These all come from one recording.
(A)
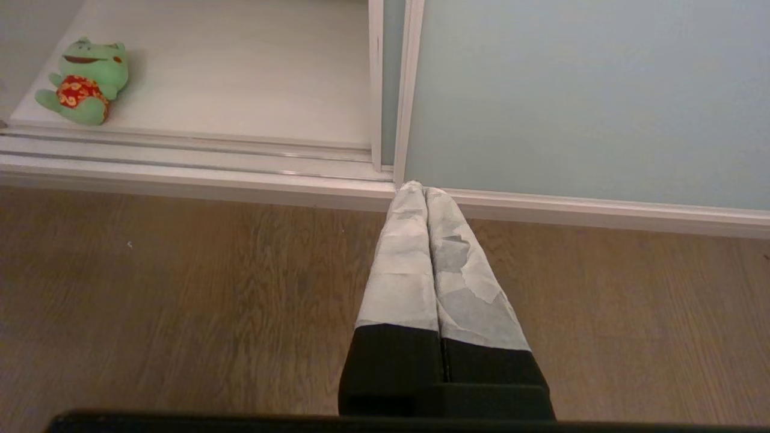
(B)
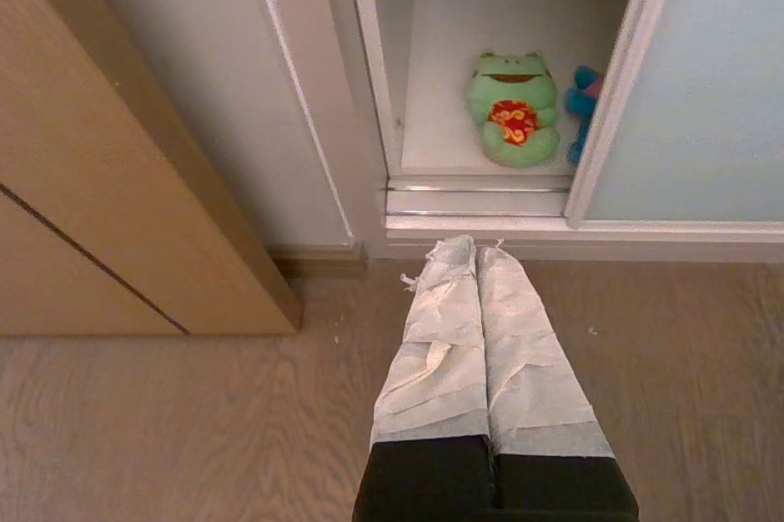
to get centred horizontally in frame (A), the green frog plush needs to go right.
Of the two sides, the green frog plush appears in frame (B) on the right.
